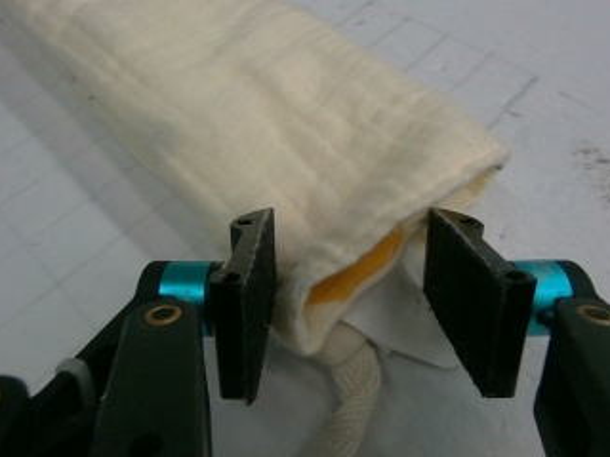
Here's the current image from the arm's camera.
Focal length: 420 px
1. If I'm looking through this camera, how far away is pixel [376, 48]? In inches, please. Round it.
7
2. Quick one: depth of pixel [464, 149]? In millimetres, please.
102
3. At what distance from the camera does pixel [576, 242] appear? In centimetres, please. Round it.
12
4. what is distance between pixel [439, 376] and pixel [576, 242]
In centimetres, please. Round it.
6
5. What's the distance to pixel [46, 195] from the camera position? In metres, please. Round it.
0.13
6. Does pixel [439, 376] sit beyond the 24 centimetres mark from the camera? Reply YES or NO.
NO
